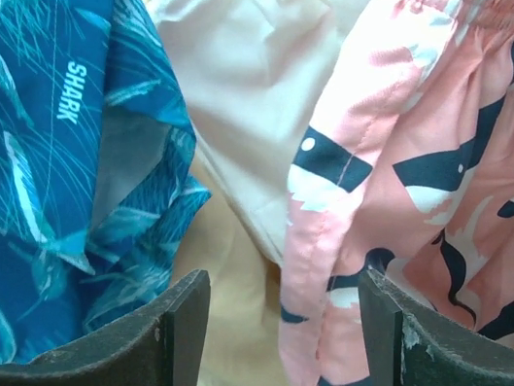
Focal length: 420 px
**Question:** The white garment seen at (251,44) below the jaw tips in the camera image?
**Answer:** no

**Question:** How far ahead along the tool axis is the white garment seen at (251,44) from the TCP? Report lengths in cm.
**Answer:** 17.1 centimetres

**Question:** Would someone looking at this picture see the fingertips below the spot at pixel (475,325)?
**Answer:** no

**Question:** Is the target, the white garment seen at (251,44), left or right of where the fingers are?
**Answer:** left

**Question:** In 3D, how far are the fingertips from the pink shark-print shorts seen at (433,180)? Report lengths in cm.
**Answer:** 7.1 centimetres

